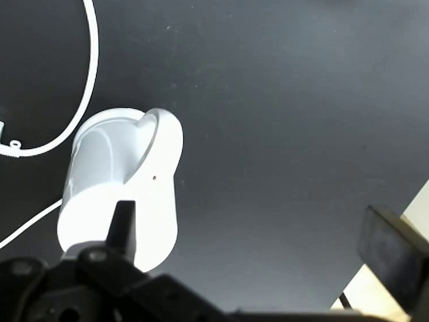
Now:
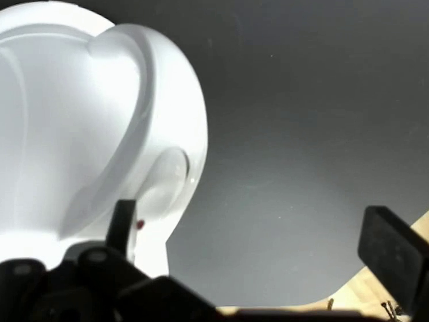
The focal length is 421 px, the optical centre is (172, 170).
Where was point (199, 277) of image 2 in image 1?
hidden
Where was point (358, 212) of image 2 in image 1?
[307, 265]
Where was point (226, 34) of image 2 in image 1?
[216, 132]
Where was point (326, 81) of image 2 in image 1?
[273, 164]
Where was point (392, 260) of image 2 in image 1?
on the gripper
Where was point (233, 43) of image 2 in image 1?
[220, 137]
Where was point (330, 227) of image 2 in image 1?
[288, 276]
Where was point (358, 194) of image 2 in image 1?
[305, 249]
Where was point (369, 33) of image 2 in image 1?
[294, 139]
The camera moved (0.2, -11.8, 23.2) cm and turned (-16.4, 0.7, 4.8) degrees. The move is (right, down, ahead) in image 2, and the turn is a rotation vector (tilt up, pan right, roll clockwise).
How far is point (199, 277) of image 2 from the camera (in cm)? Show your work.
Same point in image 1: hidden, so can't triangulate
Estimated depth ≈ 57.8 cm
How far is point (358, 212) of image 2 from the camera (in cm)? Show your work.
Same point in image 1: (307, 265)
Lens distortion: small
Corrected for the turn = (307, 265) rotated by (16.4, -0.7, -4.8) degrees = (301, 132)
Parallax in y = 132 - 212 = -80 px
Pixels from centre = 132 - 170 = -38 px
Depth = (focal length * move down - pixels from centre * move ahead) / parallax = (421 * (-11.8) - (-38) * 23.2) / (-80) = (-4967.8 - (-881.6)) / (-80) = -4086.2 / (-80) = 51.1 cm
